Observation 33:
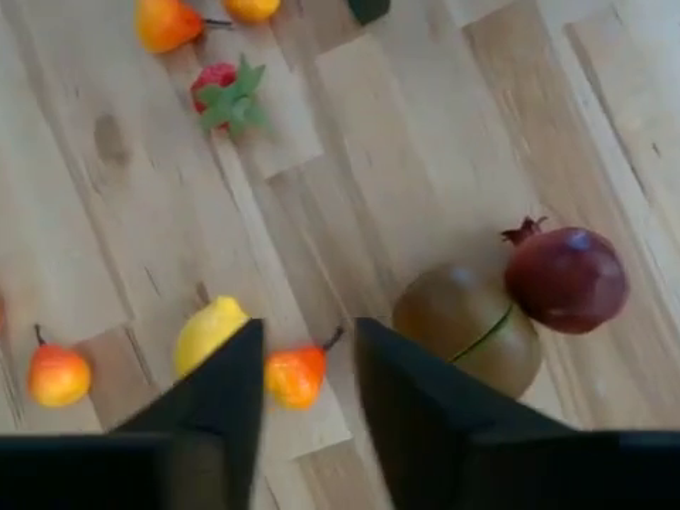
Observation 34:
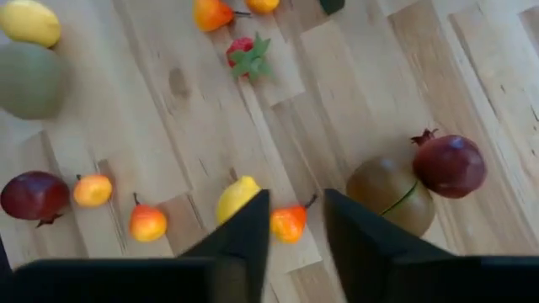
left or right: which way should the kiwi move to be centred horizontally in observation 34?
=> Left
